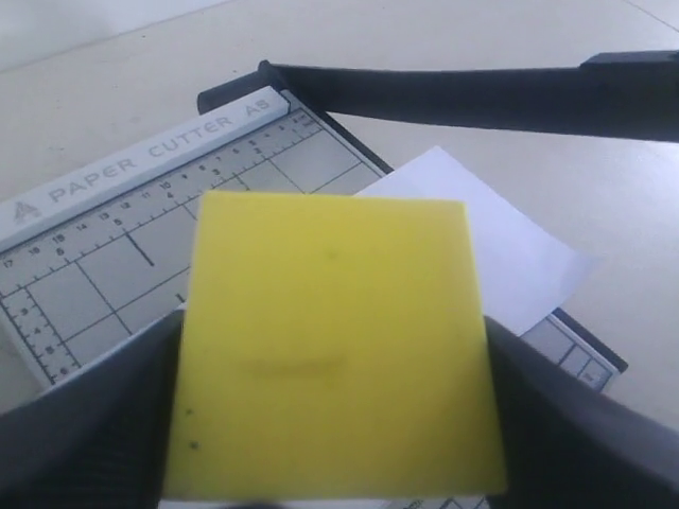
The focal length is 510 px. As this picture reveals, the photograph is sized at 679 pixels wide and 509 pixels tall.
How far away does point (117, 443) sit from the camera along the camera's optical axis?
0.241 ft

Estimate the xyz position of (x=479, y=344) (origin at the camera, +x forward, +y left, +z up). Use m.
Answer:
(0.104, -0.030, -0.023)

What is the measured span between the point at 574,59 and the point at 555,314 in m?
0.288

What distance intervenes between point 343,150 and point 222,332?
0.189 meters

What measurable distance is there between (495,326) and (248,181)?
0.166 m

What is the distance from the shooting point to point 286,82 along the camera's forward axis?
295 millimetres

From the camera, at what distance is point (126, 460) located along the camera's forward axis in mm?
78

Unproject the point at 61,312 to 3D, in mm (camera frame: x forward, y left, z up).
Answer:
(198, 104, -31)

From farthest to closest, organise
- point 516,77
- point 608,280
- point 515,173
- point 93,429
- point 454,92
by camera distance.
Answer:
point 515,173 → point 608,280 → point 454,92 → point 516,77 → point 93,429

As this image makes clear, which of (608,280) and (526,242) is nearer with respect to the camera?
(526,242)

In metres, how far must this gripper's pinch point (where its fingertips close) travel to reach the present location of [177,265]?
0.118

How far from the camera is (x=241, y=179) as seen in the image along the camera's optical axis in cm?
25.1

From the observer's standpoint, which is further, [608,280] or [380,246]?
[608,280]

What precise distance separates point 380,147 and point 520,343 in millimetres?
245

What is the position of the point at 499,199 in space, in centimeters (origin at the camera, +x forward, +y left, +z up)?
(27.1, -8.8, 1.7)

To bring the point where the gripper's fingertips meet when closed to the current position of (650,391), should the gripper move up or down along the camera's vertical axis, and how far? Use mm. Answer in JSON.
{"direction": "down", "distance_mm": 52}

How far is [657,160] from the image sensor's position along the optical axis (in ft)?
1.210

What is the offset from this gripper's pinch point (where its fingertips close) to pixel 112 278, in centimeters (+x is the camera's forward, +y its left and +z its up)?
(8.9, 8.9, 0.9)

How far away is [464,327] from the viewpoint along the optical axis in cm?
10.4

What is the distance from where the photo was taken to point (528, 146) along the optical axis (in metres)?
0.356

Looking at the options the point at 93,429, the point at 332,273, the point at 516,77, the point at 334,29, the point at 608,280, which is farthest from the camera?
the point at 334,29

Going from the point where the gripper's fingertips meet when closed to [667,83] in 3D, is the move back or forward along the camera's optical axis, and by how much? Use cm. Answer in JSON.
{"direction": "forward", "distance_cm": 2.9}

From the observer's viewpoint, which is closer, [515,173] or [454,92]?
[454,92]

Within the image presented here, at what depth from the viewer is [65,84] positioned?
0.325 m

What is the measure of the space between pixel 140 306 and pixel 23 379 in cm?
4.6

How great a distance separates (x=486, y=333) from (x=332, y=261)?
3.5 cm

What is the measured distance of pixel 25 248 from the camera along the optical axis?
0.692 feet
